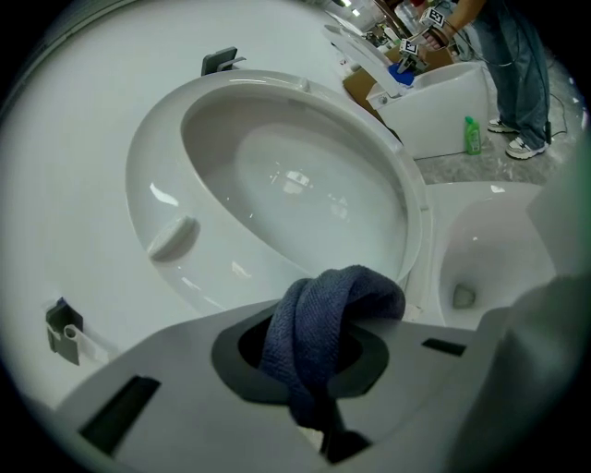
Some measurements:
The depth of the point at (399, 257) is 20 centimeters.
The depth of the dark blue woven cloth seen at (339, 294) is 8 centimeters.
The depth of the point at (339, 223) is 18 centimeters.
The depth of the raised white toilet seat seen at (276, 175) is 16 centimeters.
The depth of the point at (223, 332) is 6 centimeters.
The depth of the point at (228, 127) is 13 centimeters.
